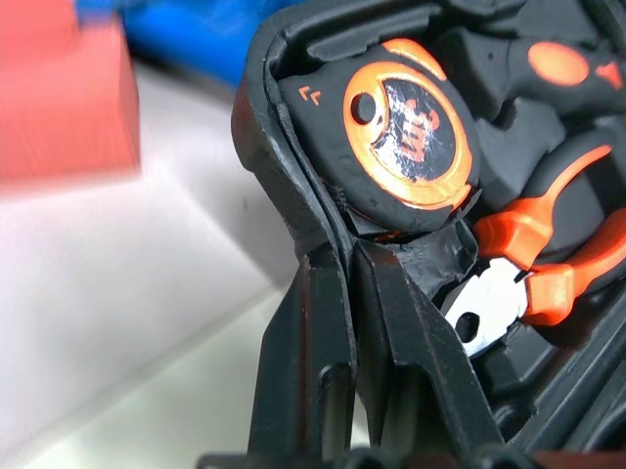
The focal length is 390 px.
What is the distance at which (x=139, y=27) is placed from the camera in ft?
0.677

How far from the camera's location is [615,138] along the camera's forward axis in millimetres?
144

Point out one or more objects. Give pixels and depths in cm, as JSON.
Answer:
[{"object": "tape measure", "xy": [410, 137], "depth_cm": 10.5}]

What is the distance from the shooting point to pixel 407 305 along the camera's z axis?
0.070m

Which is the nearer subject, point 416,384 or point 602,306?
point 416,384

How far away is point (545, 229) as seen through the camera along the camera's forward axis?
4.83 inches

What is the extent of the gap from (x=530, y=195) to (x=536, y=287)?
0.100 ft

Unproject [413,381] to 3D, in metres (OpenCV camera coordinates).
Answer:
(0.016, 0.023, 0.061)

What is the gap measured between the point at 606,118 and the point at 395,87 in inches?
4.13

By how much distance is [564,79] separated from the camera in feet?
0.464

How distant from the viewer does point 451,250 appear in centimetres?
11.5

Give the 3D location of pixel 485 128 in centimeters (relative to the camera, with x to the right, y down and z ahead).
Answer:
(5.7, -3.6, 12.5)

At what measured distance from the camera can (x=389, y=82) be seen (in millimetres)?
105

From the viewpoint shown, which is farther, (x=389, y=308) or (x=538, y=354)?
(x=538, y=354)

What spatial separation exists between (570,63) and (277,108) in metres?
0.123

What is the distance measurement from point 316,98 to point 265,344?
0.062m

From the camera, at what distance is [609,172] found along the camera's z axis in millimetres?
139
